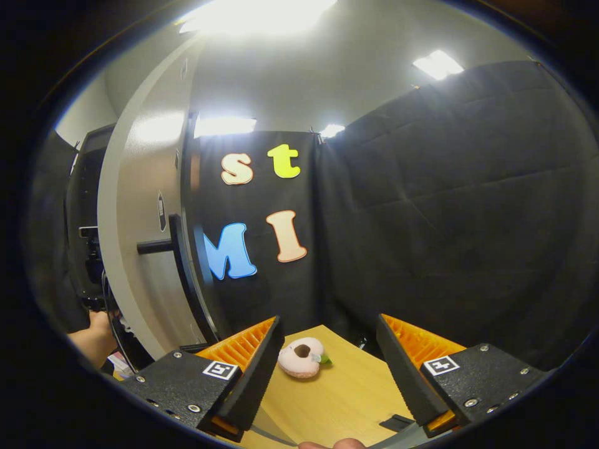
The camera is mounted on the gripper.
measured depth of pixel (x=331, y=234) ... 1.039m
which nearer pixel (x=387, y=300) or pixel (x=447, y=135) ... pixel (x=447, y=135)
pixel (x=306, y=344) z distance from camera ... 0.550m
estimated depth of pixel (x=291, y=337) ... 0.760m
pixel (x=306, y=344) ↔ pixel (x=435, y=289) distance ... 0.527m
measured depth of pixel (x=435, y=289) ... 0.581m
